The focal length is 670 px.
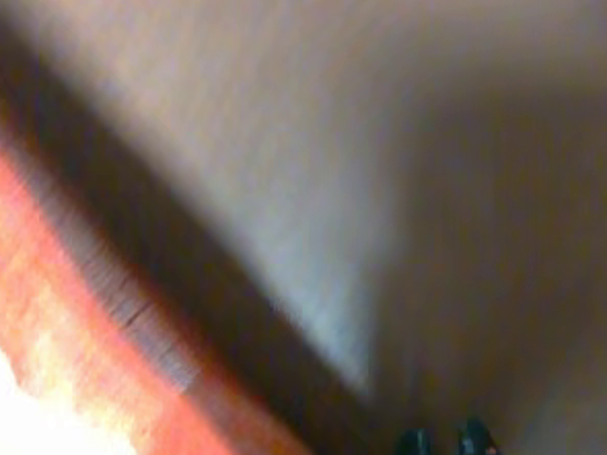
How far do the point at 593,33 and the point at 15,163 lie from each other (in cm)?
8.6

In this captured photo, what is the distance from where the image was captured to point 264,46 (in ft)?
0.318

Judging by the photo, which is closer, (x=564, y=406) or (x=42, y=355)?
(x=564, y=406)

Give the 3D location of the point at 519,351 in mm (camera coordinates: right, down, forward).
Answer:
(30, 17, 88)

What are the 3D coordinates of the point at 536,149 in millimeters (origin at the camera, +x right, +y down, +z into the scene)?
(31, -10, 85)

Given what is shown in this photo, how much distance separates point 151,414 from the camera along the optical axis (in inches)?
4.08

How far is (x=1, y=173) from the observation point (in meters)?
0.109

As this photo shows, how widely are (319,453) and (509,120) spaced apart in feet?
0.182

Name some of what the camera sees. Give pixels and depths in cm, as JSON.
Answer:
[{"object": "long orange-red box", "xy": [3, 383], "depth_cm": 11.2}]

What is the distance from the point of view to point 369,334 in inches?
3.77

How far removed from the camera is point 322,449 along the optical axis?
0.099 m

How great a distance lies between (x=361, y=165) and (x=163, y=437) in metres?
0.050

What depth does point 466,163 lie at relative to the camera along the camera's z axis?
0.290 ft

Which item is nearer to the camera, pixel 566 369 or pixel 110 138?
pixel 566 369

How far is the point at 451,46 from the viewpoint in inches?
3.45

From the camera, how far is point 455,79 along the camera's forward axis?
0.088m

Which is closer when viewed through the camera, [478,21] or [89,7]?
[478,21]

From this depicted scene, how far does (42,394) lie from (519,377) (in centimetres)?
7.2
